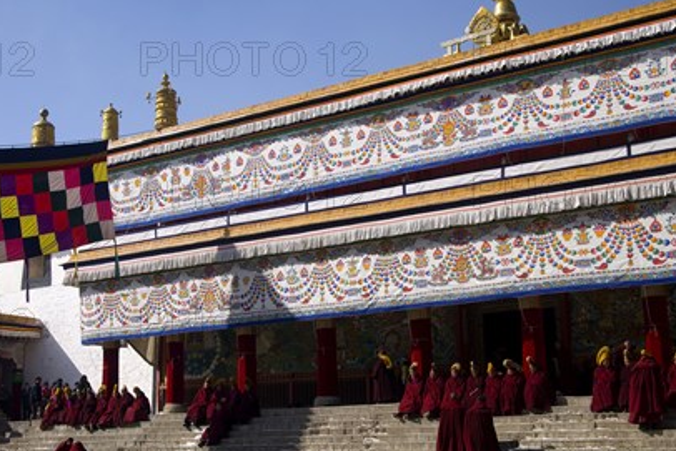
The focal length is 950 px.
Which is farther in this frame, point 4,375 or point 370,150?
point 4,375

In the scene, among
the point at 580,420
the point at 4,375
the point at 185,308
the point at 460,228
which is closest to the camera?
the point at 580,420

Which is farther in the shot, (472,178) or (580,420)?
(472,178)

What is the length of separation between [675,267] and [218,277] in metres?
7.86

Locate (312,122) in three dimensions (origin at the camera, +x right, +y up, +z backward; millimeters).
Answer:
(-470, 1871, -17192)

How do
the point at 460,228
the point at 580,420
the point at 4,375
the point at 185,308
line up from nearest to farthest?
1. the point at 580,420
2. the point at 460,228
3. the point at 185,308
4. the point at 4,375

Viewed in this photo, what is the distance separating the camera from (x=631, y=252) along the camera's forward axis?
43.4 ft

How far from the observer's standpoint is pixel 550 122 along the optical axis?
49.0 ft

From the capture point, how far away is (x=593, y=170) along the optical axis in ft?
45.3

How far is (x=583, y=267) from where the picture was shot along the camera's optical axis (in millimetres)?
13530

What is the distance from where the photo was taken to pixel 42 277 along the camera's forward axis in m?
25.2

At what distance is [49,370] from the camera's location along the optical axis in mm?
24038

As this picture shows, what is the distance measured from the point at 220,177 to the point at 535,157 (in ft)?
19.9

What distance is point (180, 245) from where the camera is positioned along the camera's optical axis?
17.5 metres

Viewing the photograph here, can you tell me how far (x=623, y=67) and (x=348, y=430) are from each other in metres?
6.86

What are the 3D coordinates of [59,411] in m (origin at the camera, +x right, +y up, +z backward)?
(-5.24, -3.50, -17.57)

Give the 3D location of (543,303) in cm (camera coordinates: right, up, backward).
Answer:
(345, -132, -1603)

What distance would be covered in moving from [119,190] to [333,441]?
26.7ft

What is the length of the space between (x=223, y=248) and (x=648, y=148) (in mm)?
7353

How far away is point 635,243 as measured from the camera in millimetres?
13229

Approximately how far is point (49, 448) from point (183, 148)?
20.2 ft

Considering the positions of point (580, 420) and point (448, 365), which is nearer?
point (580, 420)

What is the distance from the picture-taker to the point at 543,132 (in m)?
14.9
